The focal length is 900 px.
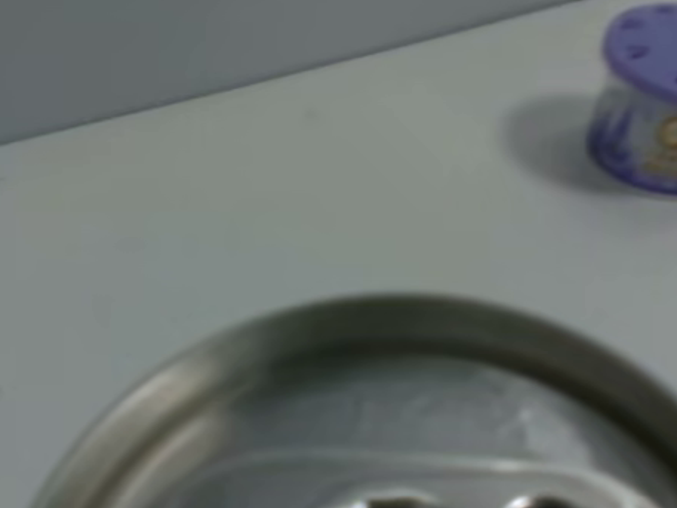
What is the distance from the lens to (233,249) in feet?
1.287

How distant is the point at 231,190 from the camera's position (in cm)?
42.6

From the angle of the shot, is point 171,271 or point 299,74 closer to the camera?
point 171,271

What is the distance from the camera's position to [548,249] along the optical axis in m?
0.416

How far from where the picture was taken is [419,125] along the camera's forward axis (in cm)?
48.9

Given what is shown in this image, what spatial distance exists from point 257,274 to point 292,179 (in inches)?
2.90

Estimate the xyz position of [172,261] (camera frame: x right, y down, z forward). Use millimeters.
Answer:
(-70, 3, 382)

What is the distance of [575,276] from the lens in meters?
0.402

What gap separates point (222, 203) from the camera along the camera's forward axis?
0.417 meters

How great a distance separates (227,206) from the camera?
416mm

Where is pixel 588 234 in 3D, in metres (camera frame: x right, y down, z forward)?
(0.120, -0.009, 0.429)

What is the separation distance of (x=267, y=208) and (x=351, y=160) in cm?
6.1

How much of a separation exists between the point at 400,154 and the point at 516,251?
0.088 meters

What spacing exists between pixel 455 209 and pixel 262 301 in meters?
0.117

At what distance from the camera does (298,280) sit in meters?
0.380

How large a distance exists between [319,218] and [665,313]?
15.9 centimetres

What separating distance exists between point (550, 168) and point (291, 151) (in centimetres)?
13.6

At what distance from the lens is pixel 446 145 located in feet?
1.565

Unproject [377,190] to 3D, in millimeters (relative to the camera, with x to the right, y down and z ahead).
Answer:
(19, -31, 439)
